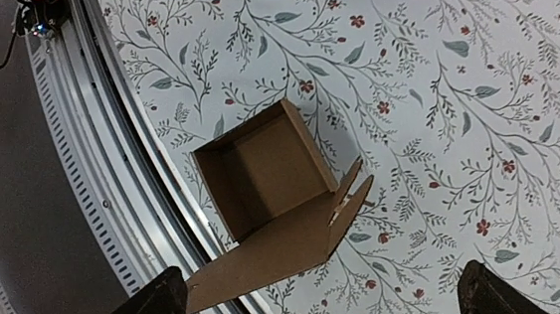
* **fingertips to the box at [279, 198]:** 11 inches
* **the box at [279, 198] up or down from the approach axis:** down
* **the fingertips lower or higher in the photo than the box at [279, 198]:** lower
